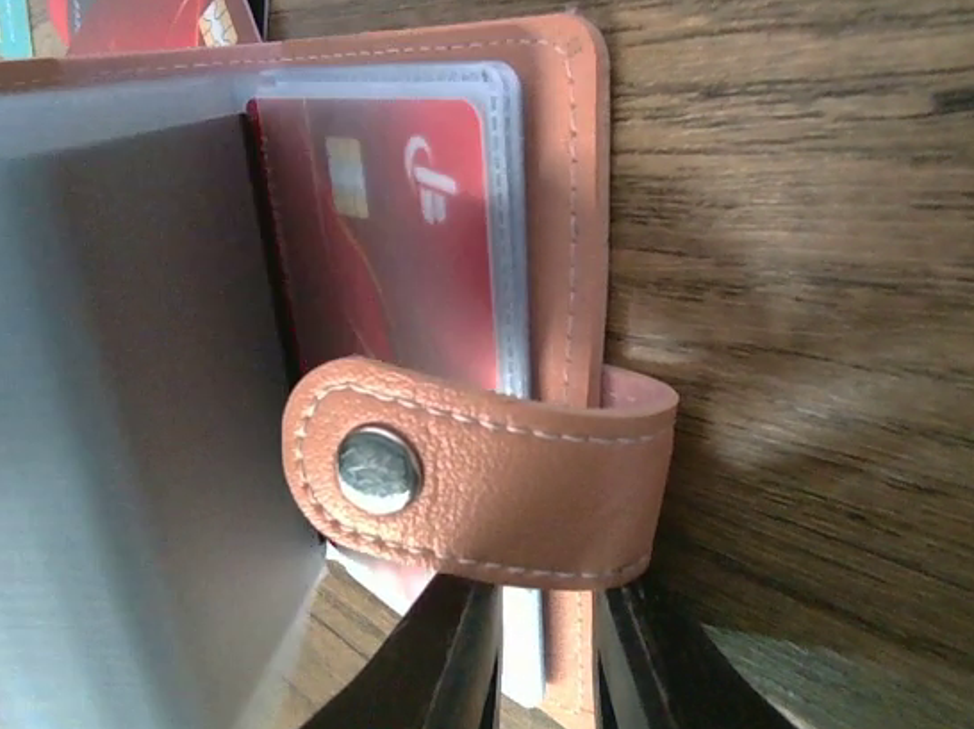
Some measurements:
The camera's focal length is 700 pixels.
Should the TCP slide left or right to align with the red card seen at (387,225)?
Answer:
Left
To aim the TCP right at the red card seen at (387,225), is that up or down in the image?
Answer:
Up
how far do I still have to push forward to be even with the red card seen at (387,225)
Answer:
1.5 centimetres
